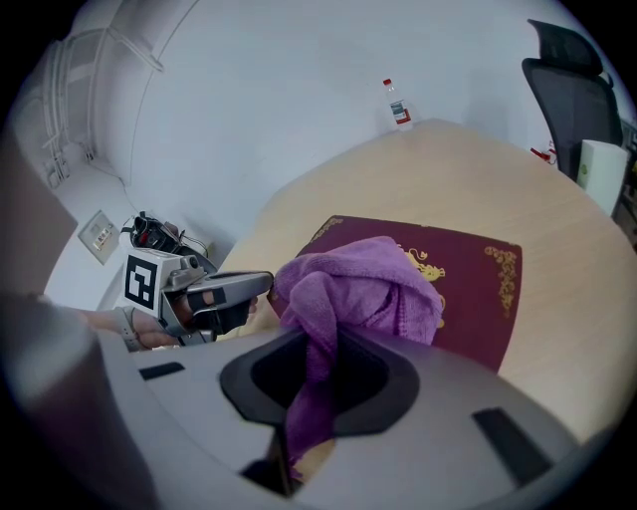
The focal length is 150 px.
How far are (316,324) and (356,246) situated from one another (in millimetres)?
69

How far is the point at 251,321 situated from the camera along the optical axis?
0.262 metres

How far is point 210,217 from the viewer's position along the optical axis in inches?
50.47

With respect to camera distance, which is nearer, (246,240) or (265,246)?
(265,246)

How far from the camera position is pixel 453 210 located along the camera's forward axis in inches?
6.87

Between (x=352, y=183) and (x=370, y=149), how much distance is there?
0.288m

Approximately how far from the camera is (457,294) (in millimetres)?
83

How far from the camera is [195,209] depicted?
4.067 ft

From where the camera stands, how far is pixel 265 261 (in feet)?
1.227

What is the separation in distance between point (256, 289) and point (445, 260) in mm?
207

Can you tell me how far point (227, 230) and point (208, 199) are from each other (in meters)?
0.357

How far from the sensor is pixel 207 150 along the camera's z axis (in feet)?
2.618

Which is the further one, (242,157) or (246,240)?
(242,157)

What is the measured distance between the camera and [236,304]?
0.169 metres

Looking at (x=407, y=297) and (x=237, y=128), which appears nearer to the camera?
(x=407, y=297)

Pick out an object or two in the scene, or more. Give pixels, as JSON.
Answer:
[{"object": "bottle", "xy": [397, 105]}]

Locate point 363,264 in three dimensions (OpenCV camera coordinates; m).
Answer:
(0.031, 0.010, 0.107)

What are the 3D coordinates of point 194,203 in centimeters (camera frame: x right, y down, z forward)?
(-125.6, -46.4, 118.2)
